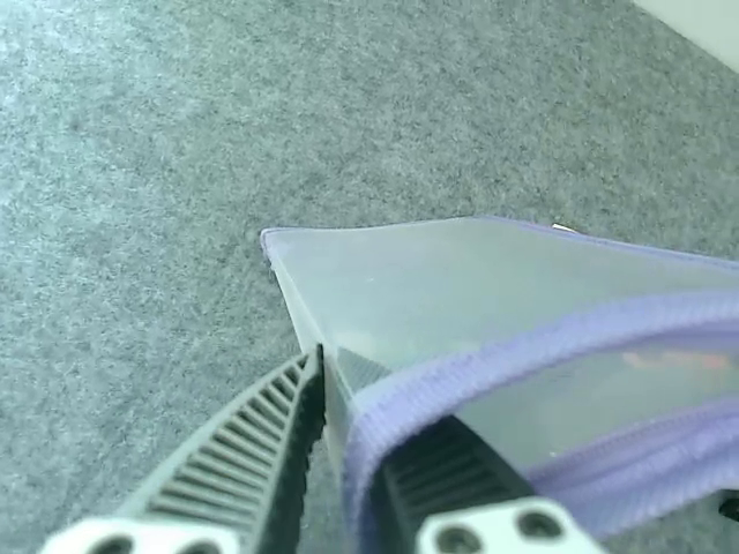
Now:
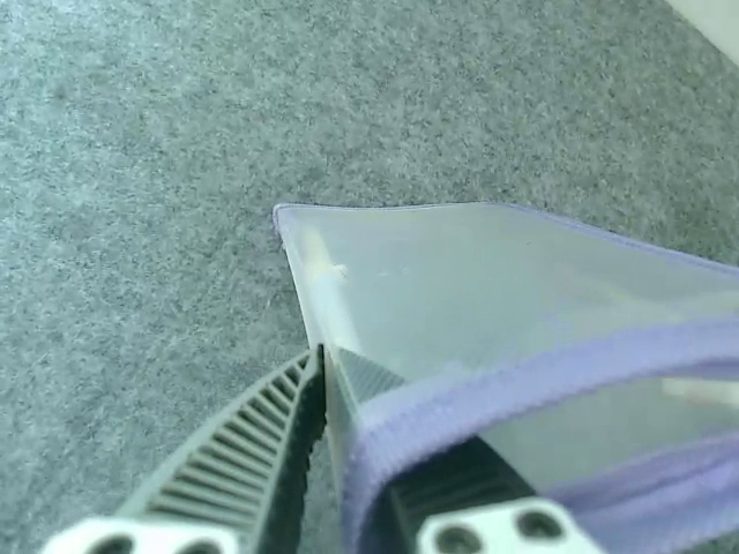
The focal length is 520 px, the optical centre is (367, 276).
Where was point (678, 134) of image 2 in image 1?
[656, 116]
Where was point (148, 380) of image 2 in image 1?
[174, 381]
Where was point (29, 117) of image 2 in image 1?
[48, 147]
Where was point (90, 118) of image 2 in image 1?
[103, 144]
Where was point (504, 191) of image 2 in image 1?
[496, 180]
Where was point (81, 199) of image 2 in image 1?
[100, 217]
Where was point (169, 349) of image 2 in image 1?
[192, 350]
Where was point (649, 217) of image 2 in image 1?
[639, 194]
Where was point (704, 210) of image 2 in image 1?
[693, 184]
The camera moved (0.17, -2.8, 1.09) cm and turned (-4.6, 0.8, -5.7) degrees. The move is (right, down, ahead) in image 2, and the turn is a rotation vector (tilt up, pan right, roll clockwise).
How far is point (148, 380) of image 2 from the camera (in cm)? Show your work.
Match in image 1: (174, 381)
Lens distortion: small
Corrected for the turn = (174, 381) rotated by (4.6, -0.8, 5.7) degrees = (161, 319)
Disparity in y = 319 - 380 = -61 px
Pixels from centre = 319 - 276 = 43 px
Depth = (focal length * move down - pixels from centre * move ahead) / disparity = (520 * (-2.8) - 43 * 1.09) / (-61) = (-1456 - 46.87) / (-61) = -1502.87 / (-61) = 24.6 cm
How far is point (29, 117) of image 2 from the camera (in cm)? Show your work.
Match in image 1: (48, 147)
Lens distortion: small
Corrected for the turn = (48, 147) rotated by (4.6, -0.8, 5.7) degrees = (46, 68)
Disparity in y = 68 - 117 = -49 px
Pixels from centre = 68 - 276 = -208 px
Depth = (focal length * move down - pixels from centre * move ahead) / disparity = (520 * (-2.8) - (-208) * 1.09) / (-49) = (-1456 - (-226.72)) / (-49) = -1229.28 / (-49) = 25.1 cm
